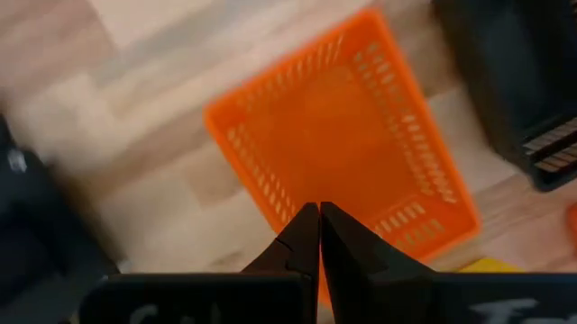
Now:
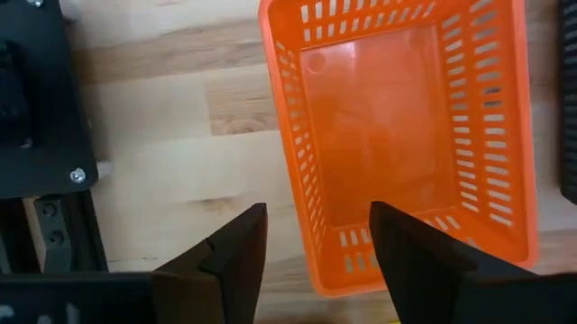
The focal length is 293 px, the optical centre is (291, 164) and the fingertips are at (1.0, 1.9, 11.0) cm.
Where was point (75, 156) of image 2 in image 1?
[98, 268]
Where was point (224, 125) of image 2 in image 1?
[210, 197]
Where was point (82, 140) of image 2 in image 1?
[100, 255]
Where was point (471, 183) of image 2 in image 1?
[420, 174]
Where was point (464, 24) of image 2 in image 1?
[367, 59]
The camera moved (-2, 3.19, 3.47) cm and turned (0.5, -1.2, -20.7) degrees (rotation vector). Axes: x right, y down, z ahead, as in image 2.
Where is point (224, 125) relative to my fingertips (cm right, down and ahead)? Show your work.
In image 1: (210, 197)
Lens distortion: small
Corrected for the turn = (210, 197) rotated by (-0.5, 1.2, 20.7) degrees = (210, 170)
Disparity in y = 170 − 125 = 45 px
Pixels from centre = 170 − 164 = 6 px
Depth = (focal length × move down − pixels from centre × move ahead) / disparity = (293 × 3.19 − 6 × 3.47) / 45 = (934.67 − 20.82) / 45 = 913.85 / 45 = 20.3 cm
Right of the camera = (x − centre x) × depth / focal length = (224 − 291) × 20.3 / 293 = -4.6 cm
Down from the camera = (y − centre y) × depth / focal length = (125 − 164) × 20.3 / 293 = -2.7 cm
Offset = (right, down, depth) − fingertips = (-4.6, -2.7, 20.3) − (1.0, 1.9, 11.0) = (-5.6, -4.6, 9.3) cm
Between the fingers? no
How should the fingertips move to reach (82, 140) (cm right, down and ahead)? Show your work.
In image 1: (100, 255)
Lens distortion: small
Corrected for the turn = (100, 255) rotated by (-0.5, 1.2, 20.7) degrees = (88, 185)
Disparity in y = 185 − 140 = 45 px
Pixels from centre = 185 − 164 = 21 px
Depth = (focal length × move down − pixels from centre × move ahead) / disparity = (293 × 3.19 − 21 × 3.47) / 45 = (934.67 − 72.87) / 45 = 861.8 / 45 = 19.2 cm
Right of the camera ≈ -13.9 cm
Down from the camera ≈ -1.6 cm
Offset = (right, down, depth) − fingertips = (-13.9, -1.6, 19.2) − (1.0, 1.9, 11.0) = (-14.9, -3.5, 8.2) cm
Between the fingers? no
